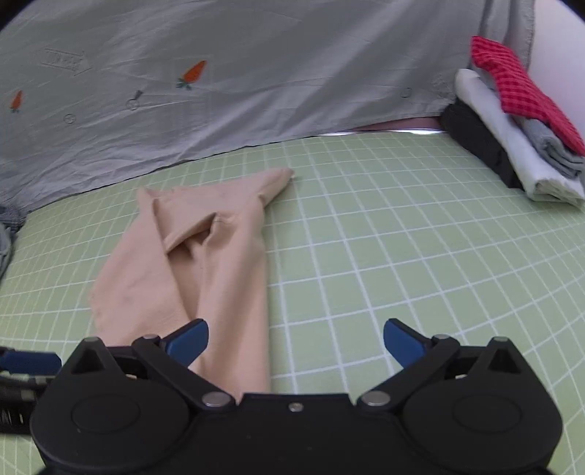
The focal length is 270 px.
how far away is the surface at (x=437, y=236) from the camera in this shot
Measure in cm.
29.8 cm
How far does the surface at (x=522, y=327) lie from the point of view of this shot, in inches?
7.8 in
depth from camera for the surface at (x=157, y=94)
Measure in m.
0.421 m
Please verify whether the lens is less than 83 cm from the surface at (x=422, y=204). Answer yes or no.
yes
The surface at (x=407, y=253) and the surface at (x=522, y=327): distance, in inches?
6.1 in
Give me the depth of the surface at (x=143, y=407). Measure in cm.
4.6 cm
